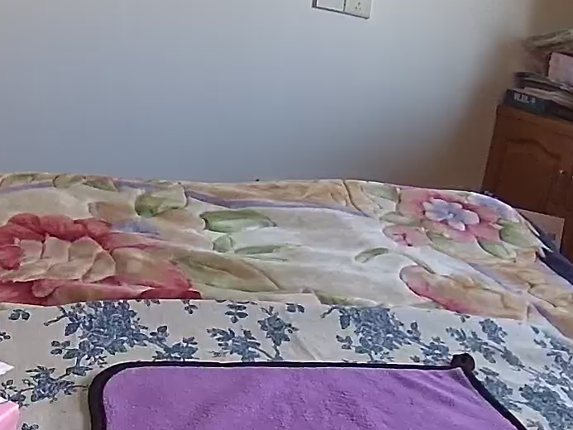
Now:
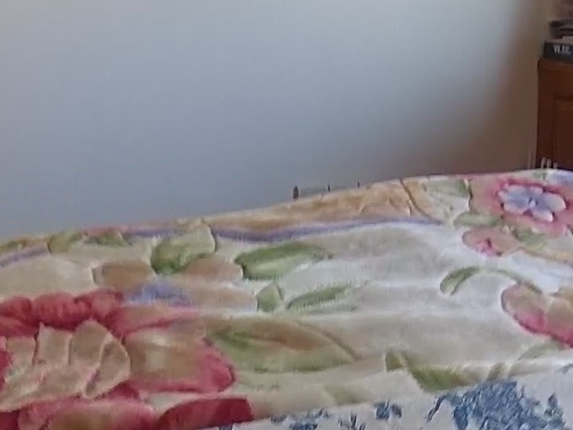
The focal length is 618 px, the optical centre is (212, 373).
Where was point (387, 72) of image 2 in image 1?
[357, 93]
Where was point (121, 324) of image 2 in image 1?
[109, 242]
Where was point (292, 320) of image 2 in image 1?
[237, 259]
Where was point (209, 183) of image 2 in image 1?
[182, 164]
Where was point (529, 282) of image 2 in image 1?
[427, 265]
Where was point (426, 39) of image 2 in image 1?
[397, 69]
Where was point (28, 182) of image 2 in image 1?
[23, 135]
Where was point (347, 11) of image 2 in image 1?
[332, 34]
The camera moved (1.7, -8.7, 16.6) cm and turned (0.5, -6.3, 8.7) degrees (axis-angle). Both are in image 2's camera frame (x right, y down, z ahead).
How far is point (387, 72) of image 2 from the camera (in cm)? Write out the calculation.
Match in image 1: (357, 93)
Lens distortion: too large to triangulate
Depth ≈ 137.2 cm
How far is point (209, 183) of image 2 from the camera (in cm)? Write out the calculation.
Match in image 1: (182, 164)
Lens distortion: too large to triangulate
Depth ≈ 143.5 cm
